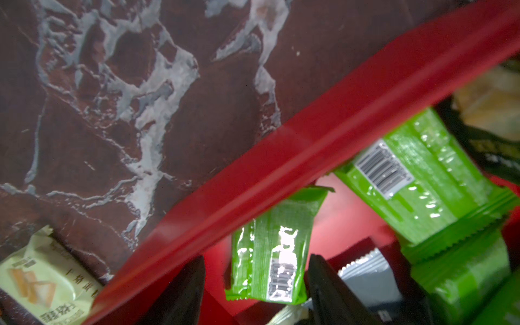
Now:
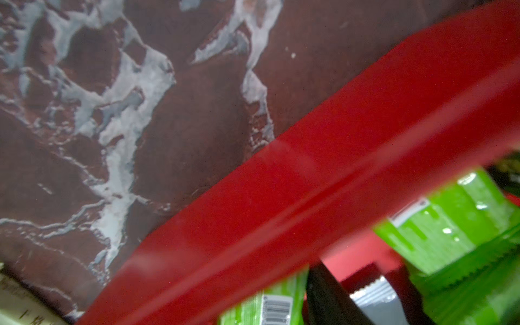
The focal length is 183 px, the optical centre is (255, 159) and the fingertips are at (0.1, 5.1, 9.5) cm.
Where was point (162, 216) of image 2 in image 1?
[184, 191]
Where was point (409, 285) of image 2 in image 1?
[401, 257]
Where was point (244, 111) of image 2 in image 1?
[256, 100]
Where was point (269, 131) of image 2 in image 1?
[277, 118]
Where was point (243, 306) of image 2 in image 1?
[254, 267]
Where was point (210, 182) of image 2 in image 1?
[226, 162]
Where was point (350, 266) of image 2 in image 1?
[347, 240]
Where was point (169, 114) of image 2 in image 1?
[193, 103]
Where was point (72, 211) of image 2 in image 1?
[110, 185]
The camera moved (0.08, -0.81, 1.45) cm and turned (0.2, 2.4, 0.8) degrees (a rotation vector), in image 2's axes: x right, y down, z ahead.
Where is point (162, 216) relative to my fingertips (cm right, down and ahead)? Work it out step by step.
Match in image 1: (184, 191)
Lens distortion: small, but non-square pixels can throw off triangulation
Depth: about 9.4 cm
Right of the camera: about -4.8 cm
Down from the camera: about 2.7 cm
From the fingertips = (right, down, depth) - fingertips = (-4.8, 2.7, 9.4) - (0.1, 5.1, 9.5) = (-4.9, -2.4, -0.1) cm
Is that point where the fingertips would close? no
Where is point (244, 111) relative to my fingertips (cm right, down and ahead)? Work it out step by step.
Match in image 1: (256, 100)
Lens distortion: small, but non-square pixels can throw off triangulation
Depth: about 7.8 cm
Right of the camera: about -0.5 cm
Down from the camera: about -1.9 cm
From the fingertips = (right, down, depth) - fingertips = (-0.5, -1.9, 7.8) - (0.1, 5.1, 9.5) = (-0.6, -7.0, -1.7) cm
Is that point where the fingertips would close? no
